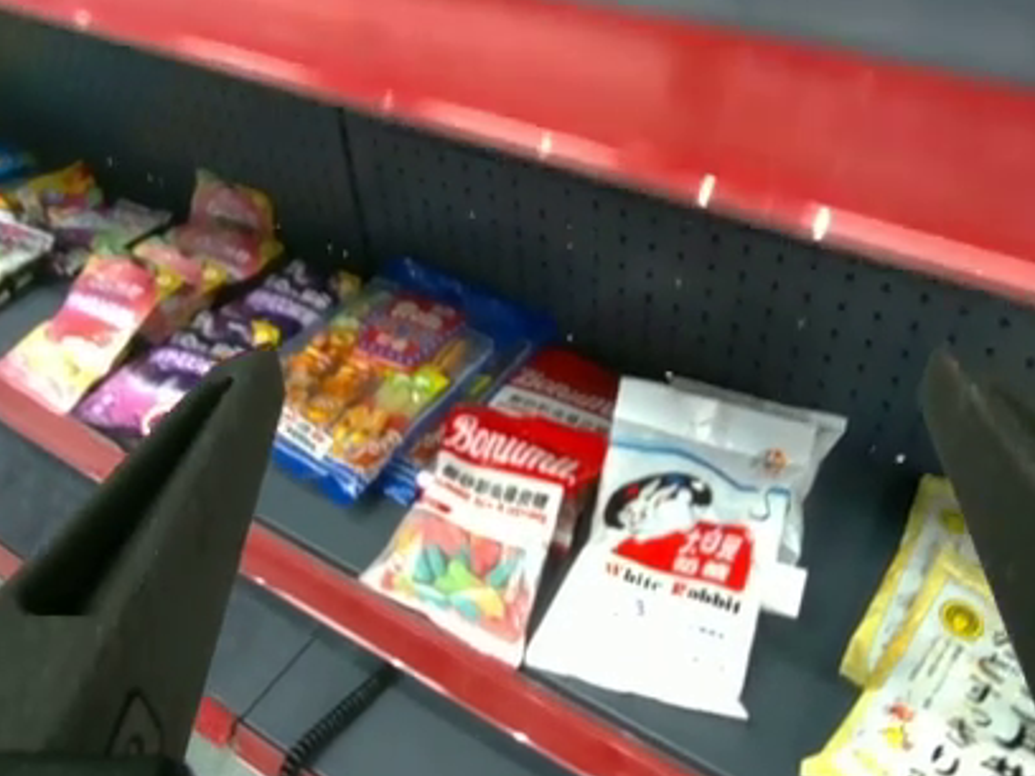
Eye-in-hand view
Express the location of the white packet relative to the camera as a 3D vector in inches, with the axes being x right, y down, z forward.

2.9, 5.8, 21.1

